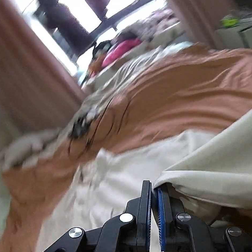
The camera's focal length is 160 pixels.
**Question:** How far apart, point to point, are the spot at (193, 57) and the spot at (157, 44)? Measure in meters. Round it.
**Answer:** 0.83 m

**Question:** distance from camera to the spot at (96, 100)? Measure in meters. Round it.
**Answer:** 1.18 m

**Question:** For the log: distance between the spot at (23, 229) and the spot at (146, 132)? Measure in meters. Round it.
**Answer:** 0.92 m

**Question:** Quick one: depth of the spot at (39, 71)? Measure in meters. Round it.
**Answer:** 1.36 m

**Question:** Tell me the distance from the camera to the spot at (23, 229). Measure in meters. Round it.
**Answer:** 0.69 m

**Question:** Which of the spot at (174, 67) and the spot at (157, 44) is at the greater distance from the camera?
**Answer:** the spot at (157, 44)

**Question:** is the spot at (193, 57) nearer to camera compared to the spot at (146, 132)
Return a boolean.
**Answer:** false

